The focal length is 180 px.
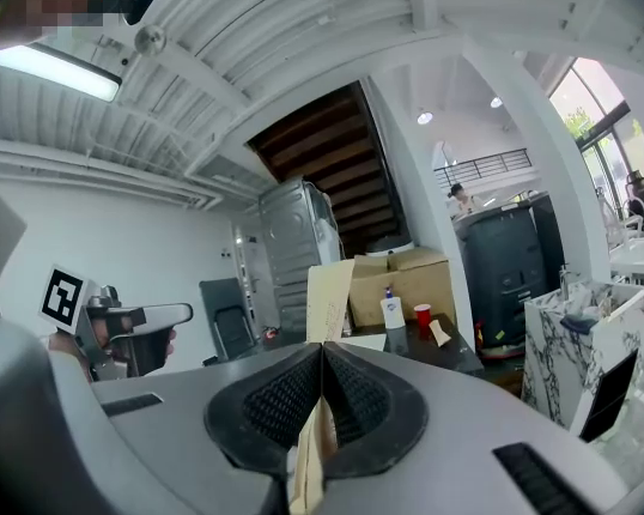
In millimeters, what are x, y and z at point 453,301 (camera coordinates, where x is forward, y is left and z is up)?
(760, -643, -221)

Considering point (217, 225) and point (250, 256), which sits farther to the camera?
point (250, 256)

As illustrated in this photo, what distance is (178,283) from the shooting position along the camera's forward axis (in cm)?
194.3

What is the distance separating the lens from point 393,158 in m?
1.862

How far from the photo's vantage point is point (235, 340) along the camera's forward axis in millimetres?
2235

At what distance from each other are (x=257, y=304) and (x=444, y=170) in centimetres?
622.6

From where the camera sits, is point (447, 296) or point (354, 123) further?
point (354, 123)

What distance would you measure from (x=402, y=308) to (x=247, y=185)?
2468 millimetres

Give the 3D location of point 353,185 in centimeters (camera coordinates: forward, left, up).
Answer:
(228.2, -41.9, 96.7)

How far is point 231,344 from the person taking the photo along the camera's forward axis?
2164 millimetres

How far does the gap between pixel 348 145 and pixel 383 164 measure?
472mm

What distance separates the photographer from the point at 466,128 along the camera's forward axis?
11.955 ft

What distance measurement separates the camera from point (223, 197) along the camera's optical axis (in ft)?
7.676

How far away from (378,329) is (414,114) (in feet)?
19.450

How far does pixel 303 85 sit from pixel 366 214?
6.193 ft

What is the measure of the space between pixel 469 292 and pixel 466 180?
544.8cm

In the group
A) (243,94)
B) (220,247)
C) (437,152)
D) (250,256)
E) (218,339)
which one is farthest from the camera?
(437,152)

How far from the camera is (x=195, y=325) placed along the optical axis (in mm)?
1974

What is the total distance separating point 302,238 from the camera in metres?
1.376

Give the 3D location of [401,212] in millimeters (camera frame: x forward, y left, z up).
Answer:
(2566, -1213, 684)

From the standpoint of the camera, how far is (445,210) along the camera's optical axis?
937mm

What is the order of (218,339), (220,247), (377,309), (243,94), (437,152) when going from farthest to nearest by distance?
(437,152) > (220,247) > (218,339) > (243,94) > (377,309)

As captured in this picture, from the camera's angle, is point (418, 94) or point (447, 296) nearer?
point (447, 296)
